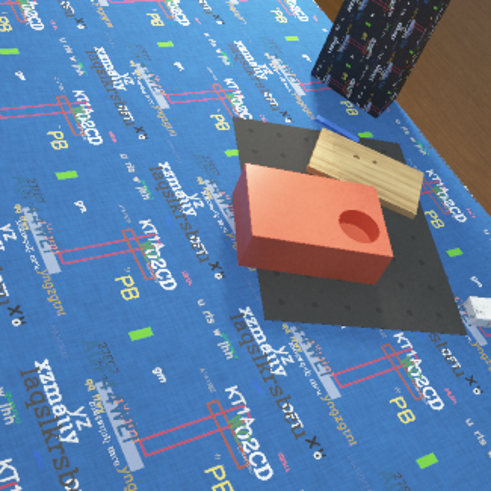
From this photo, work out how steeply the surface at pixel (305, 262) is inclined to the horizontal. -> 90 degrees
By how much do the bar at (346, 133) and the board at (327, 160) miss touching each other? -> 1.0 cm
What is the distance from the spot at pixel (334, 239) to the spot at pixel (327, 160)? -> 16.8 cm
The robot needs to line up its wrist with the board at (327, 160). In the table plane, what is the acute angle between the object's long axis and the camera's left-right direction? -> 17 degrees
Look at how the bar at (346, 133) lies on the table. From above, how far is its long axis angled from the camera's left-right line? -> 27 degrees
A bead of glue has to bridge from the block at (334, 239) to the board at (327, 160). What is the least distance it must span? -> 3.2 cm
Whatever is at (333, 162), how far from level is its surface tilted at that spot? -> 0 degrees
